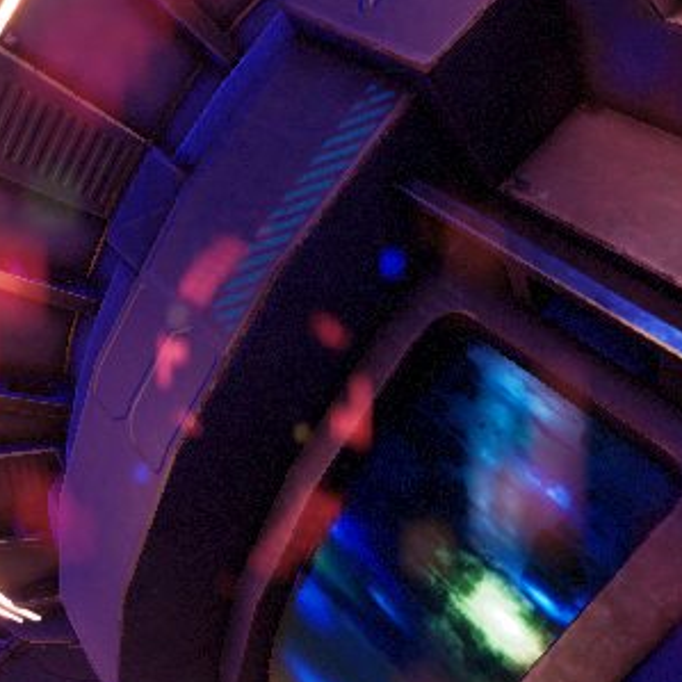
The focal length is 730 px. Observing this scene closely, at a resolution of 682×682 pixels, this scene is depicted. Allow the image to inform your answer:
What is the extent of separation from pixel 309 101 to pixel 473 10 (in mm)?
640

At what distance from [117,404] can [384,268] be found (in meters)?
1.24

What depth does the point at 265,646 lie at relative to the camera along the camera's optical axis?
3.60 meters

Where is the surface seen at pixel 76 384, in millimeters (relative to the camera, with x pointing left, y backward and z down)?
(1488, -3909, 247)

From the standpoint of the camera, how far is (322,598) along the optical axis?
128 inches

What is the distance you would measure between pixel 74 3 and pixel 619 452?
2.88m

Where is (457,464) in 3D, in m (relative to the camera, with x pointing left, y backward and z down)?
(-0.43, -2.88, 0.48)

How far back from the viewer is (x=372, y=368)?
2.92 m

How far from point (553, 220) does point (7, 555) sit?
4140mm

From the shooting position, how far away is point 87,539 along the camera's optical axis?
10.6 ft

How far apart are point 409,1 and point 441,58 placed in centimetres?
30

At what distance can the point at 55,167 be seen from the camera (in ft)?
10.9

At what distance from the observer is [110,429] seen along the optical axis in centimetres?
304

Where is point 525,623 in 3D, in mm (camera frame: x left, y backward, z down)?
(-640, -2647, 1013)

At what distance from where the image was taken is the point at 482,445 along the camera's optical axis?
2.85 m

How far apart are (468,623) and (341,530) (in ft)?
2.18

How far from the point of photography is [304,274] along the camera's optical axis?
2.63 m

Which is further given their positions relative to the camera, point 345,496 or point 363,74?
point 345,496

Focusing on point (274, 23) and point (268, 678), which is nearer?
point (274, 23)

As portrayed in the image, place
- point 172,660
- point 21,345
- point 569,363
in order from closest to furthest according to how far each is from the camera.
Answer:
point 569,363 → point 172,660 → point 21,345

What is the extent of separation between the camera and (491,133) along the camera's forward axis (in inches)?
104

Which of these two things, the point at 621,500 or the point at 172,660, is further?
the point at 172,660

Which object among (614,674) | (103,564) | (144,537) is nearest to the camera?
(614,674)
